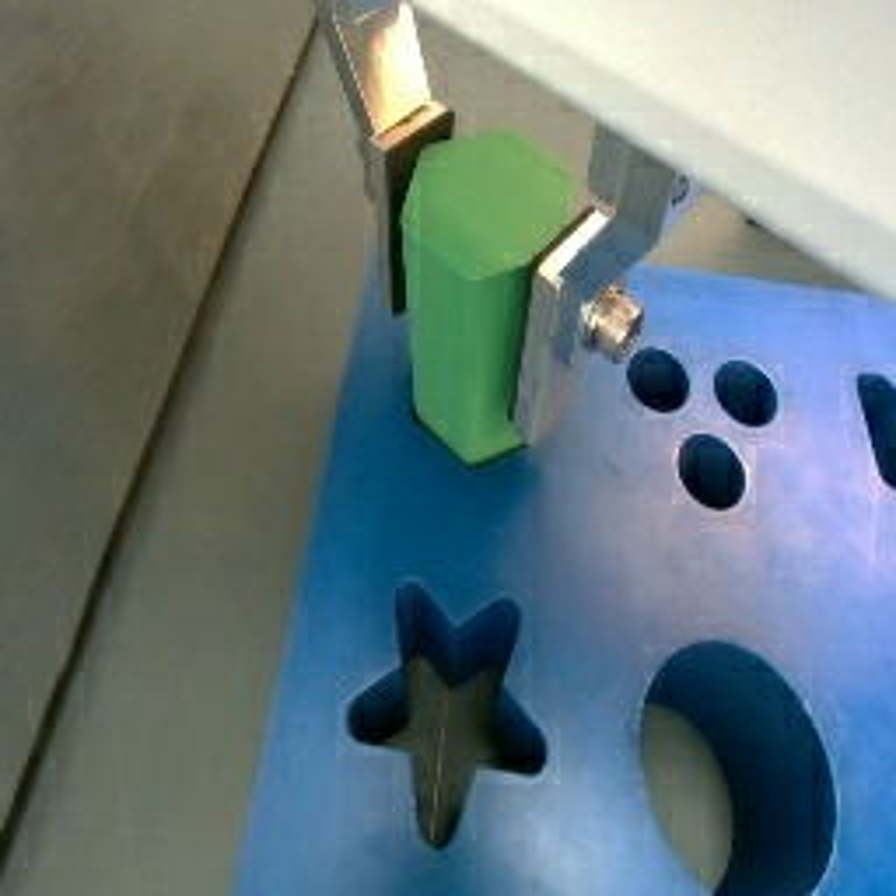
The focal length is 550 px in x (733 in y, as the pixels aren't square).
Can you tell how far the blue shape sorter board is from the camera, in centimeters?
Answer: 14.6 centimeters from the camera.
